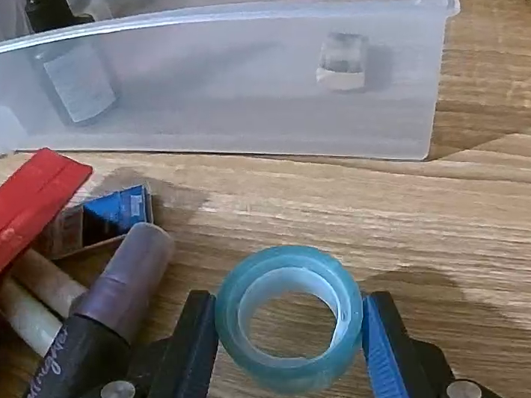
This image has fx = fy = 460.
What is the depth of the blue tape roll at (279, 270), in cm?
12.5
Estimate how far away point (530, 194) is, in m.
0.17
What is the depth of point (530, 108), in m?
0.20
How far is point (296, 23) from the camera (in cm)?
14.8
